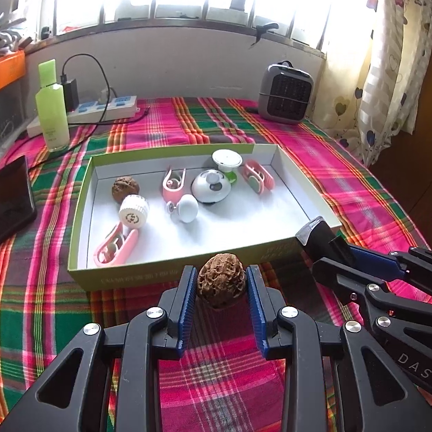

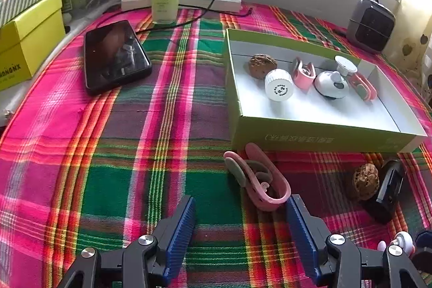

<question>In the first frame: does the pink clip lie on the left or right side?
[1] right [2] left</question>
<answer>[2] left</answer>
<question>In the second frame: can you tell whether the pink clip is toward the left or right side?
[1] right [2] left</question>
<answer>[1] right</answer>
